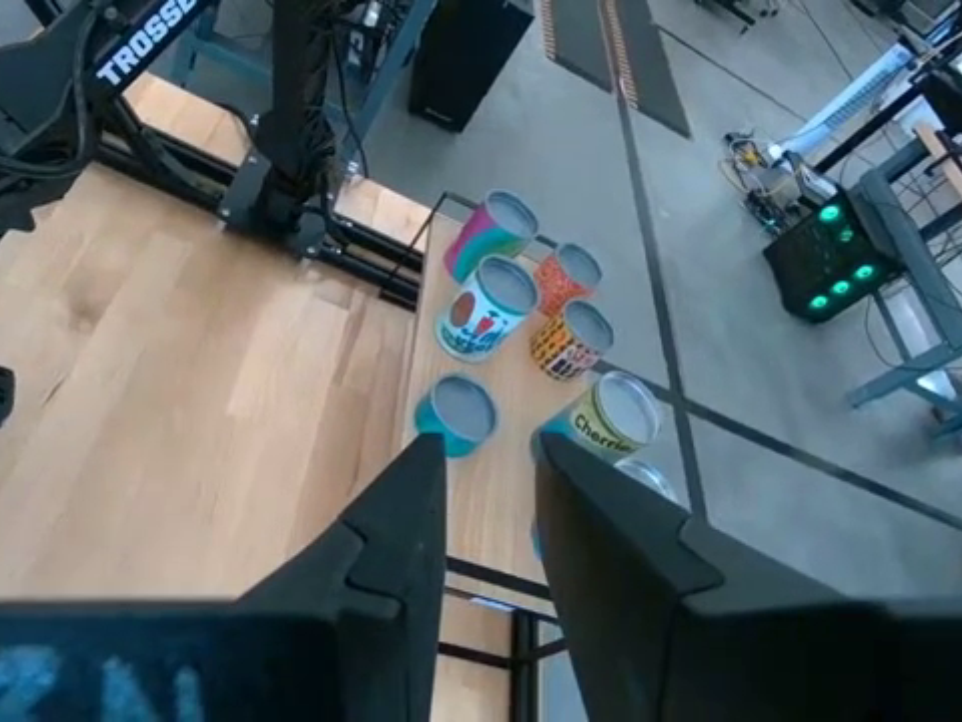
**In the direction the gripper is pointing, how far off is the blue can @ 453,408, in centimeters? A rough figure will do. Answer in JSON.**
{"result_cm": 38}

